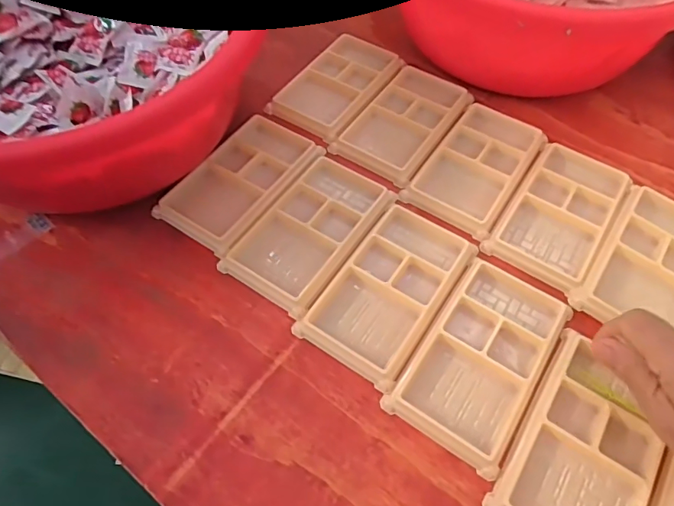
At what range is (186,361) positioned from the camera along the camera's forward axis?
13.02 inches

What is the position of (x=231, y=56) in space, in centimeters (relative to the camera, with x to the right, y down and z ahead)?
(-8.1, -15.0, 36.7)

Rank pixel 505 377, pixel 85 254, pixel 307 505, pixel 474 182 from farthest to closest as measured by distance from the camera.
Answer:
pixel 474 182, pixel 85 254, pixel 505 377, pixel 307 505

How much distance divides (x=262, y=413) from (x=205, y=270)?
11.7cm

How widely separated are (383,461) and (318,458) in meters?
0.041

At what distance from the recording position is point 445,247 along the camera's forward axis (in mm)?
376

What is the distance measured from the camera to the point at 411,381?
322 mm

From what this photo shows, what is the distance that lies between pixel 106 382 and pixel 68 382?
0.024 metres

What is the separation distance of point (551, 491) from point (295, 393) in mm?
168

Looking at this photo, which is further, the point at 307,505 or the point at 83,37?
the point at 83,37

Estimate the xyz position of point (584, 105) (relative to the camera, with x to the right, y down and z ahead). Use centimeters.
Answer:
(24.0, -14.3, 46.5)

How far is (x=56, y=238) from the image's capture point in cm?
38.1

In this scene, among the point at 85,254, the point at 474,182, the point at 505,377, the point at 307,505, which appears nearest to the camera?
the point at 307,505

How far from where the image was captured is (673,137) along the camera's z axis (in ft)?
1.447

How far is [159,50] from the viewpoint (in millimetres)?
414

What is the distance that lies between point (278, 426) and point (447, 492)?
11.1 centimetres

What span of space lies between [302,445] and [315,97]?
0.314 meters

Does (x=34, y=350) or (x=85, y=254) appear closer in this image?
(x=34, y=350)

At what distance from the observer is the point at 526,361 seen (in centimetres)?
33.5

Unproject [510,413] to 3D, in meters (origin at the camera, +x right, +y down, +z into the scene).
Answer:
(0.112, 0.104, 0.310)

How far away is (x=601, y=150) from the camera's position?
0.438 metres

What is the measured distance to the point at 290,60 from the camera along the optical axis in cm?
50.3

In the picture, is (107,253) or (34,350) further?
(107,253)
